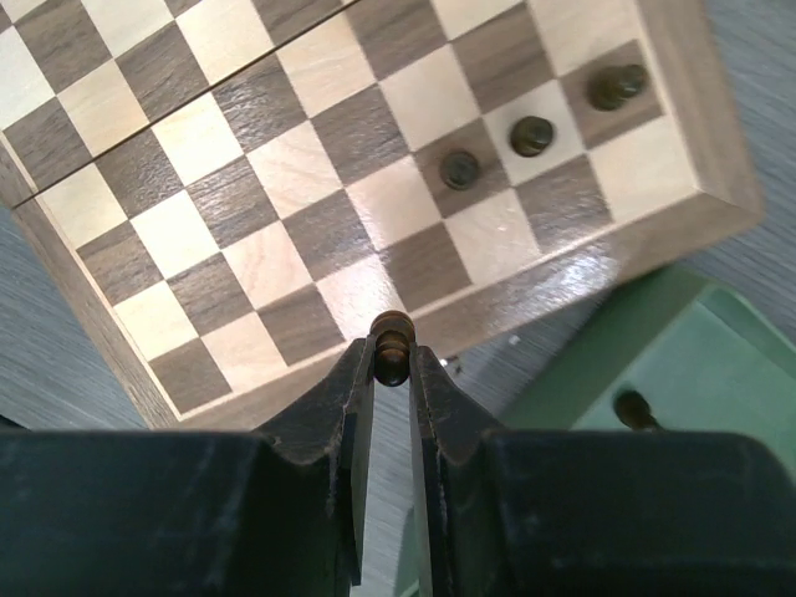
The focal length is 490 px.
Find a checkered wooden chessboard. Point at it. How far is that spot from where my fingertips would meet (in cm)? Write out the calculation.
Where the fingertips would meet: at (390, 356), depth ≈ 14.9 cm
Checkered wooden chessboard: at (241, 236), depth ≈ 20.7 cm
Ahead = object depth − fingertip depth = 20.7 − 14.9 = 5.8 cm
Right of the fingertips ≈ -6.4 cm
Down from the fingertips ≈ -4.4 cm
Straight-line distance = √(ahead² + right² + down²) = √(5.8² + (-6.4)² + (-4.4)²) = 9.7 cm
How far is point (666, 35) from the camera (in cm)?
17.3
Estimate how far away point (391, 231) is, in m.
0.201
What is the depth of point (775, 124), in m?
0.200
